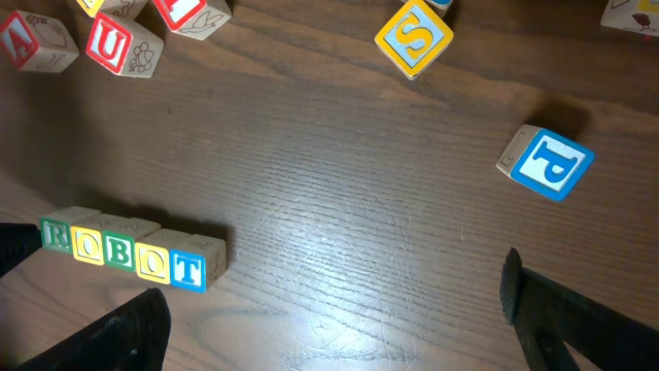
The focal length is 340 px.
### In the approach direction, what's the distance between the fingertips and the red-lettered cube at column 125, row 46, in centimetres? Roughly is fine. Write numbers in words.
fifteen centimetres

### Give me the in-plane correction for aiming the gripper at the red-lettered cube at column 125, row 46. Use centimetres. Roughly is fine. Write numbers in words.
left thirteen centimetres, then up six centimetres

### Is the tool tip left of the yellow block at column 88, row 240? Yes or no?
no

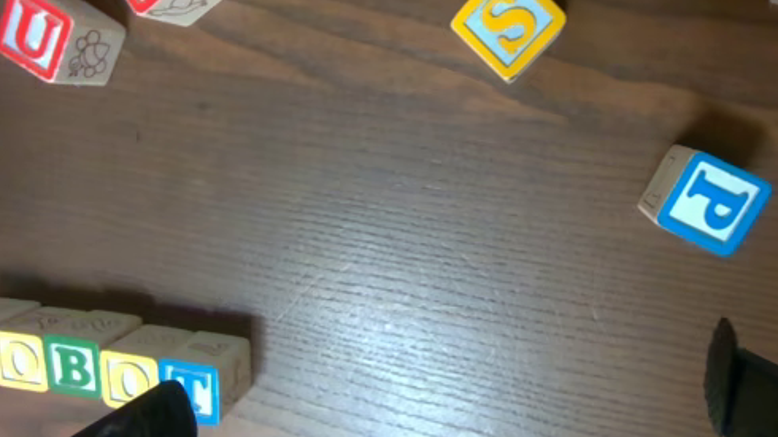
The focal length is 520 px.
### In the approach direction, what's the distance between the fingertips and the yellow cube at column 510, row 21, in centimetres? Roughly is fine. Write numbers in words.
twelve centimetres

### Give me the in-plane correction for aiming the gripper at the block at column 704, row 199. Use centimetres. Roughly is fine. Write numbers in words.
right nine centimetres, then up zero centimetres

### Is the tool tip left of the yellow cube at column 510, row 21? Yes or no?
yes

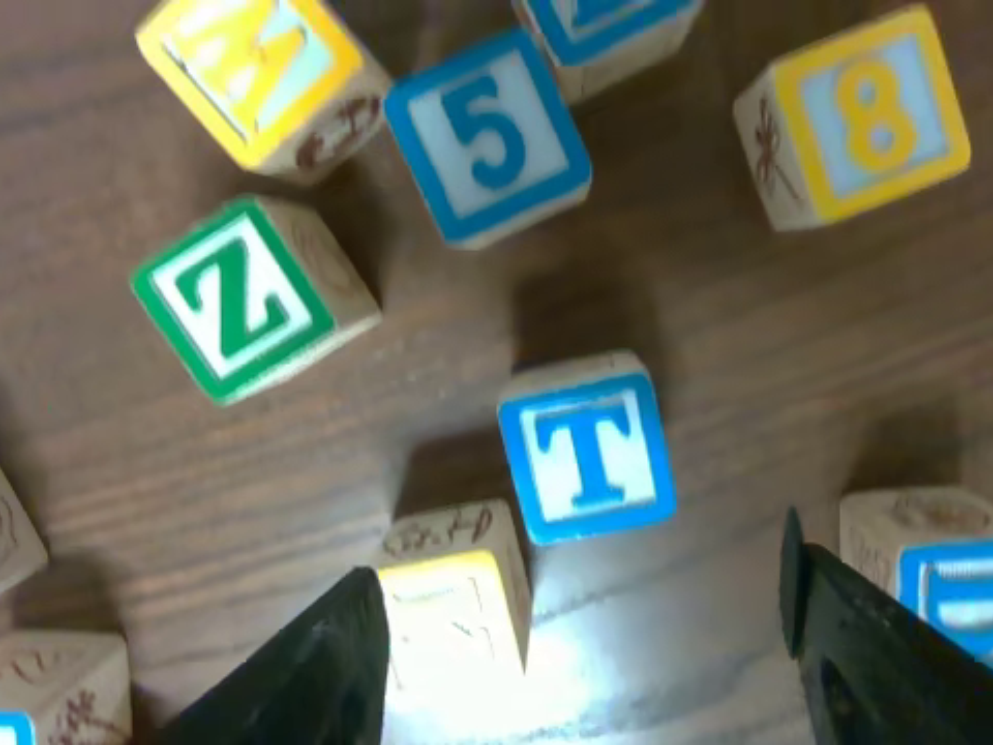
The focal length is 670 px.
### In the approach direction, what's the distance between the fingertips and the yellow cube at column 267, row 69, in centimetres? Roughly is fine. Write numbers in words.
six centimetres

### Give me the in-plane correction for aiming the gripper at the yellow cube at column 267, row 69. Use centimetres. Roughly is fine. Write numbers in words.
left five centimetres, then up seven centimetres

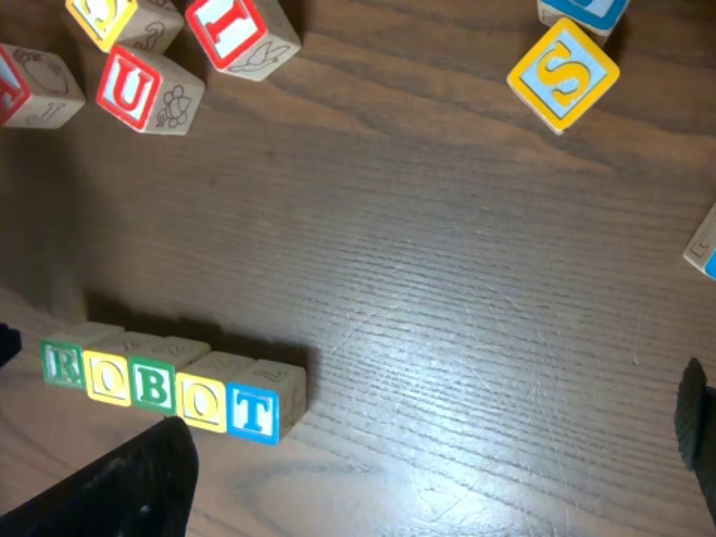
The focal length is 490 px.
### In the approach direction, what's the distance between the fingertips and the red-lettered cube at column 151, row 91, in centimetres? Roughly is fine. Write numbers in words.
sixteen centimetres

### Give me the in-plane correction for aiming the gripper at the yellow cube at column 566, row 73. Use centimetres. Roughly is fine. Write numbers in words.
right five centimetres, then up six centimetres

